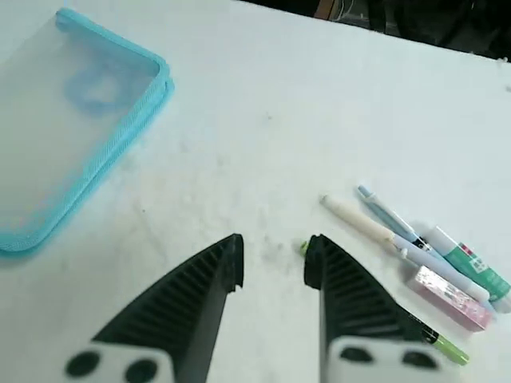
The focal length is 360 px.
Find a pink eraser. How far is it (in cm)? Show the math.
Pixel: (465, 310)
Edge pixels: (442, 310), (458, 288)
Apparent span = sqrt((458 - 442)^2 + (310 - 288)^2) = 27 px
Physical span ≈ 2.2 cm
Depth = focal length * physical span / apparent span = 360 * 2.2 / 27 = 29.3 cm
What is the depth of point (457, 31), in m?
1.817
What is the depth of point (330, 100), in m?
0.381
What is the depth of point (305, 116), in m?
0.363
